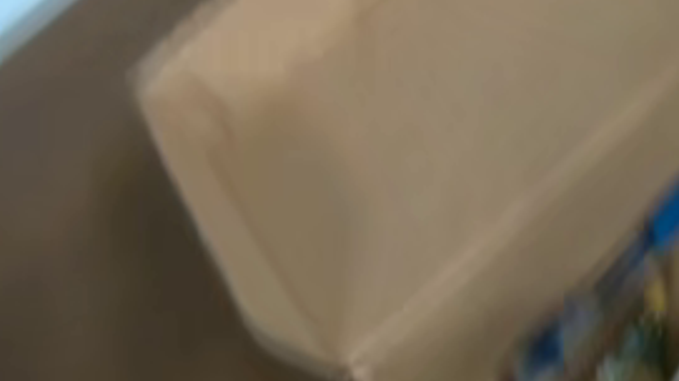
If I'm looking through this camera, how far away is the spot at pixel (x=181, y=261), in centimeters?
41.8 cm.

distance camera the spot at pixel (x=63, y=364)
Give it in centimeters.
Maybe 42.7 cm.

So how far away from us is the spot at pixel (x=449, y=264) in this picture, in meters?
About 0.245 m.

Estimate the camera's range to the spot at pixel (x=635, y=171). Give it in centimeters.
Close to 25.9 cm.

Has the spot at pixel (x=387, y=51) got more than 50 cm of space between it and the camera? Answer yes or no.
no

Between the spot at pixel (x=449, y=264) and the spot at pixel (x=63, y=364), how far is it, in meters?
It's about 0.255 m.

